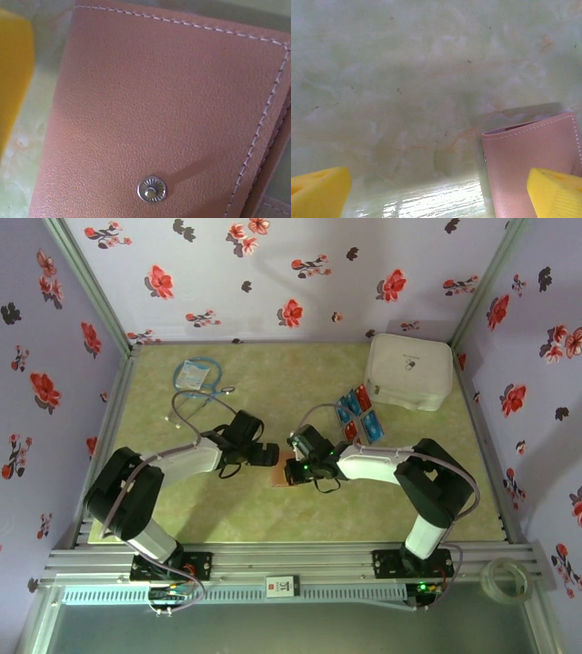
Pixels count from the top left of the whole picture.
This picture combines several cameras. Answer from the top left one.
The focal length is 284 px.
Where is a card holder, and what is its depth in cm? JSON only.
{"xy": [176, 106], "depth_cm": 8.3}
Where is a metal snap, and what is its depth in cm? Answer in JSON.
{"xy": [150, 190], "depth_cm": 8.8}
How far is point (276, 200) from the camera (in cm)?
8.5
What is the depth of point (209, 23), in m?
0.079
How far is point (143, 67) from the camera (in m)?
0.086
